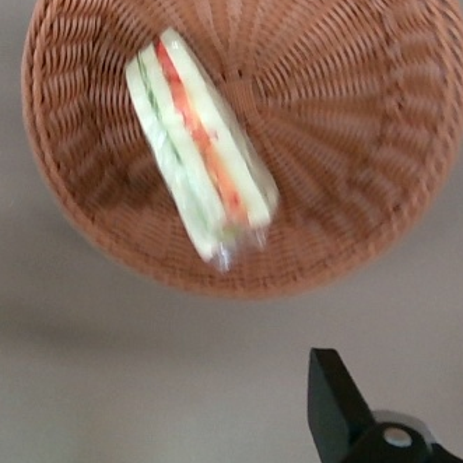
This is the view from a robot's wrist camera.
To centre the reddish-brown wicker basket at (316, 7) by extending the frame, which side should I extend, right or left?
right
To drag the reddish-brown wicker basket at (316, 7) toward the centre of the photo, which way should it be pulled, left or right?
left
